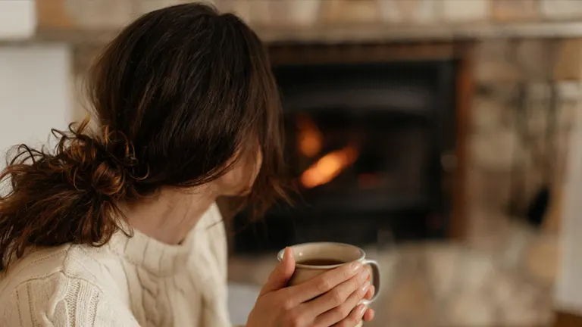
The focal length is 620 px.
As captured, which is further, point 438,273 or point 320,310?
point 438,273

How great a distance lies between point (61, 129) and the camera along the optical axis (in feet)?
5.45

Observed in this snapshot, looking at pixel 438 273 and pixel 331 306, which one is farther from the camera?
pixel 438 273

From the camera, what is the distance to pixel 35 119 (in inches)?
56.8

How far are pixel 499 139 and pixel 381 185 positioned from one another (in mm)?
411

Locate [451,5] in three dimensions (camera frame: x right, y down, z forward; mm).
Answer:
(446, -439, 1712)

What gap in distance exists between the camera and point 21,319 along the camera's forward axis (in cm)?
67

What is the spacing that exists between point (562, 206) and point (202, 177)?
1.59m

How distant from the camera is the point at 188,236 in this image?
937 mm

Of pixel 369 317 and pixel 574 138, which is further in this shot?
pixel 574 138

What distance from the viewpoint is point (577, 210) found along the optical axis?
183 cm

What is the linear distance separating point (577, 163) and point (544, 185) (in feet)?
0.45

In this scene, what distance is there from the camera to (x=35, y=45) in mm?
1493

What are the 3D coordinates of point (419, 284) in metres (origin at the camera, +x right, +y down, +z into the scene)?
(0.43, 0.40, 2.05)

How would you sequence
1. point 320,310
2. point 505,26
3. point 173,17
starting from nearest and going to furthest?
point 320,310 < point 173,17 < point 505,26

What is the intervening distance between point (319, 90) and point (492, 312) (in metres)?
0.95

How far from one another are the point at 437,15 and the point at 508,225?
0.76 metres

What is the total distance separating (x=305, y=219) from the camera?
1.95m

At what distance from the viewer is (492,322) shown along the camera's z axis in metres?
2.08

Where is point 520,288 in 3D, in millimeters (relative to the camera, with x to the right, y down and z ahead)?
(771, 420, 2064)

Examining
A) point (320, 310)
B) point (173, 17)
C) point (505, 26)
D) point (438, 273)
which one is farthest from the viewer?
point (438, 273)

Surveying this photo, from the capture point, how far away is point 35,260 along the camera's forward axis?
72 cm

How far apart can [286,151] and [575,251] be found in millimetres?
921
